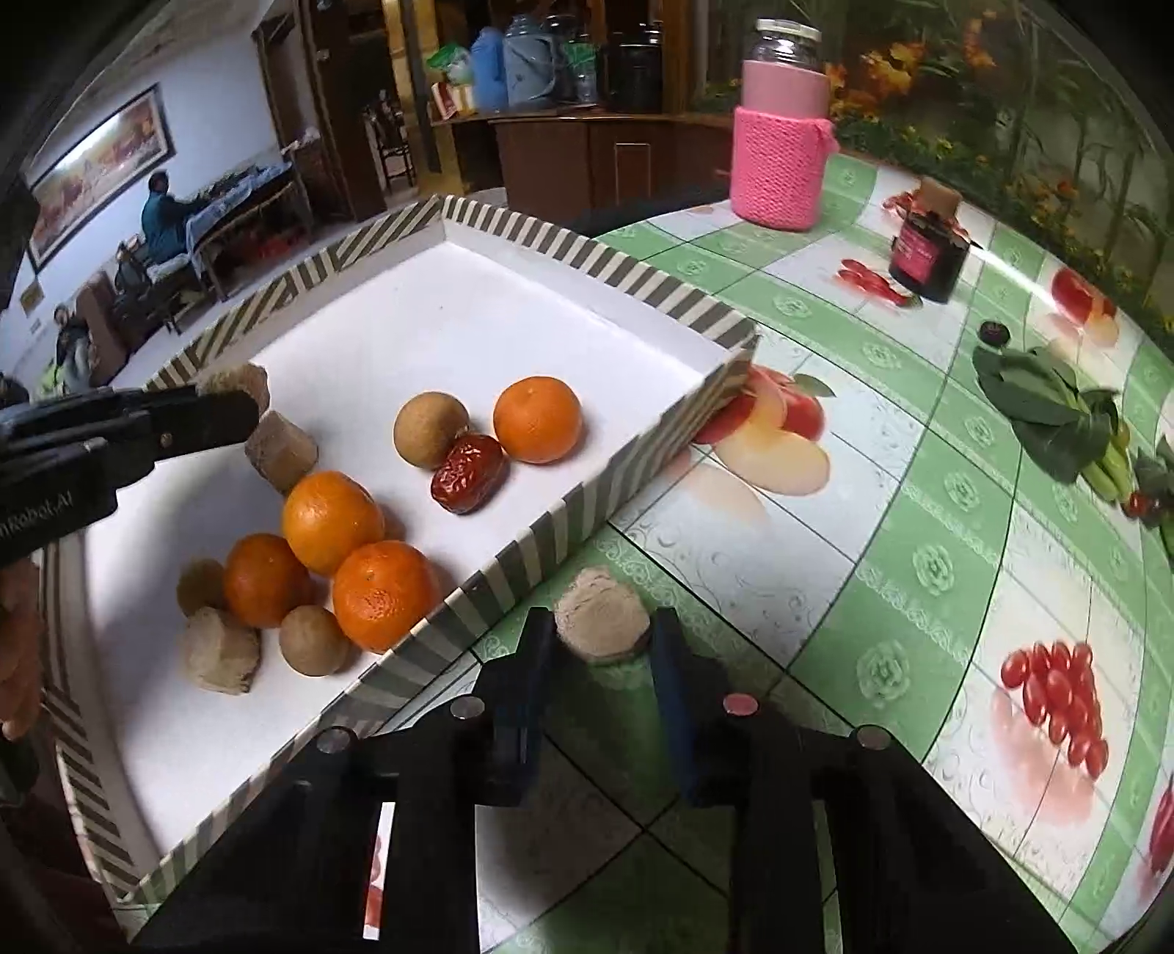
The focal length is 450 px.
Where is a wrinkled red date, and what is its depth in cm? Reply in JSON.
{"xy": [470, 472], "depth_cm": 14.1}
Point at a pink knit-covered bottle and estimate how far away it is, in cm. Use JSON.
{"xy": [784, 140], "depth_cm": 22.9}
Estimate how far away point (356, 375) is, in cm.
18.7
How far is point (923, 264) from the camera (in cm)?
22.9
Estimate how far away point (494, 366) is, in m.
0.19
